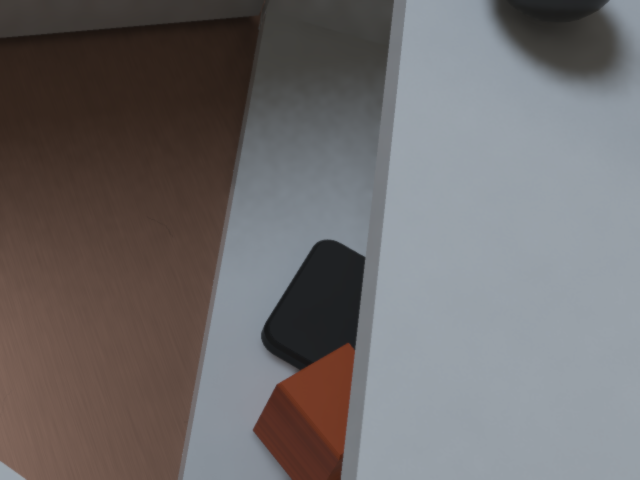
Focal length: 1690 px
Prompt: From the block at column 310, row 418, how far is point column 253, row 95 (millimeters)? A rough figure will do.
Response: 204 millimeters

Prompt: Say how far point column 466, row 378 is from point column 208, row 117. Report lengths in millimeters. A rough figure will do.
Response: 427 millimeters

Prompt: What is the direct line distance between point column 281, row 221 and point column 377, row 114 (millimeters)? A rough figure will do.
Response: 90 millimeters

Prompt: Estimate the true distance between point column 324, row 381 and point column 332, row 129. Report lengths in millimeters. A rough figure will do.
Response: 175 millimeters

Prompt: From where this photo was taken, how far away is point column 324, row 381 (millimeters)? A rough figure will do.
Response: 675 millimeters

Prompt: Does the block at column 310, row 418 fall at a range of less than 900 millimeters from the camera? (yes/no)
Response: Yes

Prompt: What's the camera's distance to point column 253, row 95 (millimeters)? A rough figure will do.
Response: 810 millimeters

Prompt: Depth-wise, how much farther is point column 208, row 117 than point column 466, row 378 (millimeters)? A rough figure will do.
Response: 408 millimeters

